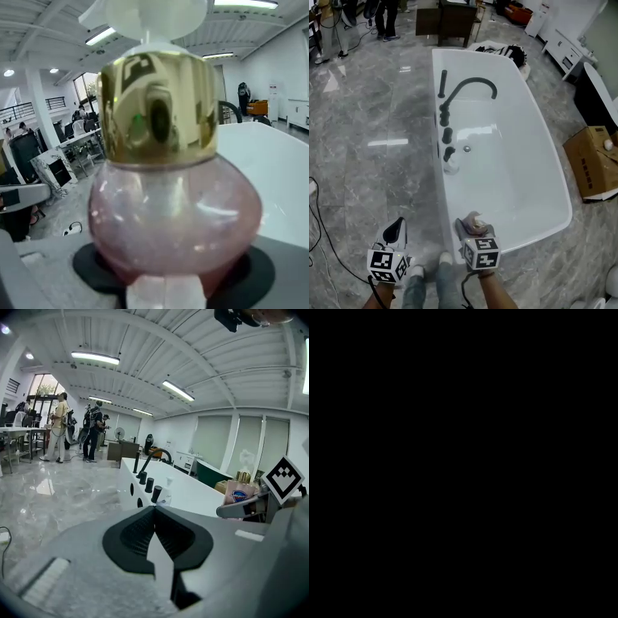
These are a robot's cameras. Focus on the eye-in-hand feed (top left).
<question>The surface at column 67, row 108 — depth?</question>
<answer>~7900 millimeters</answer>
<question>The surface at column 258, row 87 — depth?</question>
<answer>~3590 millimeters</answer>
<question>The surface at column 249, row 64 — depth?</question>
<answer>~3719 millimeters</answer>
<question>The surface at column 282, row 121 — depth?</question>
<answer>~2576 millimeters</answer>
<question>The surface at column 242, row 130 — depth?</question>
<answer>~1045 millimeters</answer>
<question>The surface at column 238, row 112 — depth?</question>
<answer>~468 millimeters</answer>
